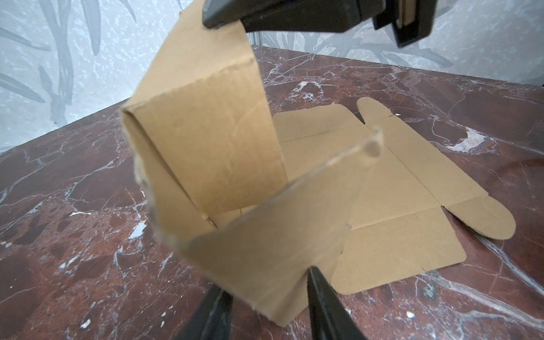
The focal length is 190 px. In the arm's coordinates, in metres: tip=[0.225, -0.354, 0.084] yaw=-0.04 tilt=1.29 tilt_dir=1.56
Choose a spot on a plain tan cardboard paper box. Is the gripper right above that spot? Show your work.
Plain tan cardboard paper box: at (218, 156)
Where the gripper would land: (278, 318)
Offset right in the picture ≈ -0.014 m
Offset up in the picture ≈ 0.021 m
Picture right, in the arm's axes = (cos(yaw), sin(yaw)) = (cos(-0.04), sin(-0.04)) = (0.999, -0.040)
Picture up, in the arm's axes = (-sin(yaw), cos(yaw)) = (0.040, 0.999)
Move = offset right × picture right + offset up × picture up = -0.014 × (0.999, -0.040) + 0.021 × (0.040, 0.999) = (-0.013, 0.022) m
Goal = tip + move = (0.225, -0.354) + (-0.013, 0.022) = (0.212, -0.332) m
Length of the move = √((-0.013)² + 0.022²) = 0.026 m
Lined up (within 0.02 m)? 0.026 ≥ 0.02, so no
